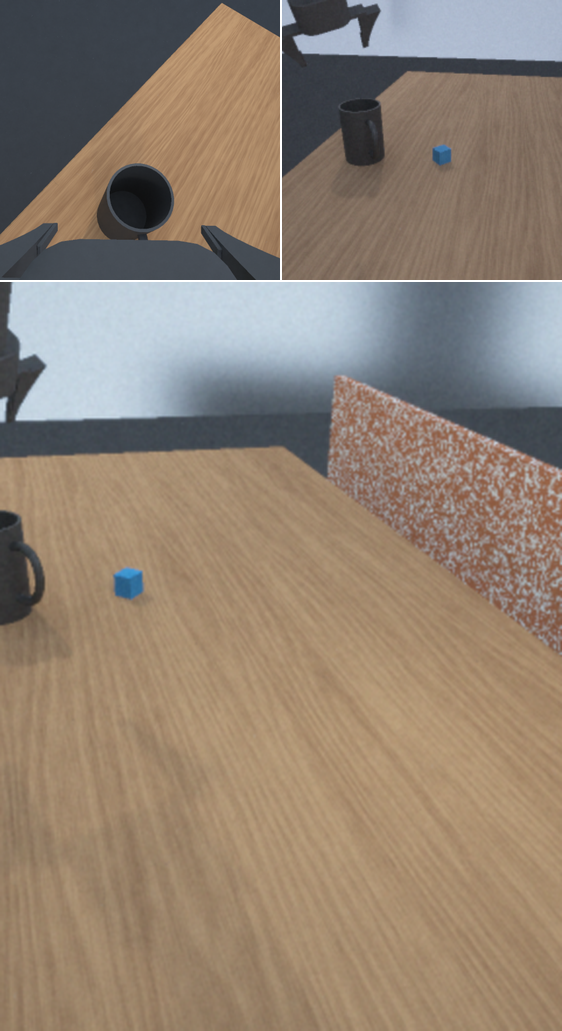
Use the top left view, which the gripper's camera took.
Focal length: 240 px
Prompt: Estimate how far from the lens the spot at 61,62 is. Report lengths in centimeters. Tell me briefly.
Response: Relative to the camera, the spot at 61,62 sits at a depth of 143.6 cm.

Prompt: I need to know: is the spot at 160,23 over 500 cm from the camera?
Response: no

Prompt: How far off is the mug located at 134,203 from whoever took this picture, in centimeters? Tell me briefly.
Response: The camera is separated from the mug located at 134,203 by 34.9 cm.

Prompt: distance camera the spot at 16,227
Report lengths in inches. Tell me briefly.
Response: The z-distance from the camera to the spot at 16,227 is 11.8 in.

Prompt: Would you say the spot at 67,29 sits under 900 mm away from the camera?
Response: no

